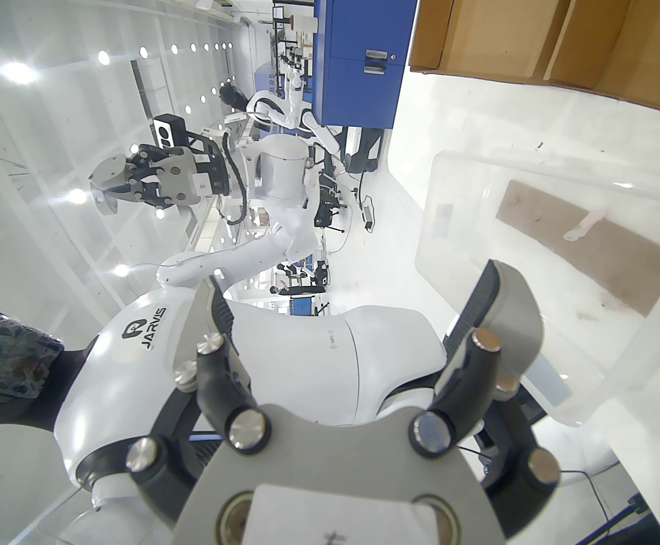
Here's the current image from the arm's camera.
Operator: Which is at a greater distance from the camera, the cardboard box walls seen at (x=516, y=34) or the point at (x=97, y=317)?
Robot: the point at (x=97, y=317)
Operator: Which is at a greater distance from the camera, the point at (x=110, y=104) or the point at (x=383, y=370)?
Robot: the point at (x=110, y=104)
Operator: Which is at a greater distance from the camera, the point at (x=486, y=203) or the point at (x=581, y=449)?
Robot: the point at (x=581, y=449)
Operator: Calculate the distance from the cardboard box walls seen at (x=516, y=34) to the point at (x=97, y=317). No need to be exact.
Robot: 17 feet
